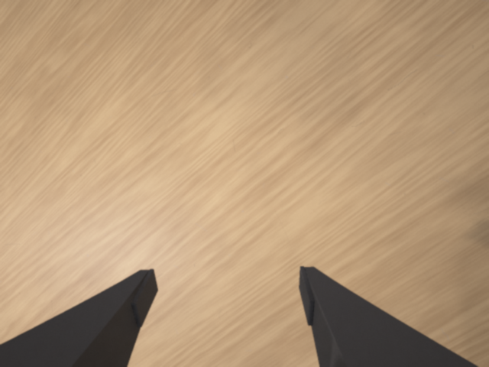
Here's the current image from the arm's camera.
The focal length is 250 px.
Question: Does the surface at (384, 60) appear on the left or right relative to the tool tip?
Answer: Right

Question: Does the hand's line of travel pass the surface at (371, 185) at a distance of 5 centimeters or less? Return a boolean.
Answer: False

Question: What is the lateral distance, with direction, from the gripper tips to the surface at (5, 280), in cm?
Answer: Left 26.5 centimeters

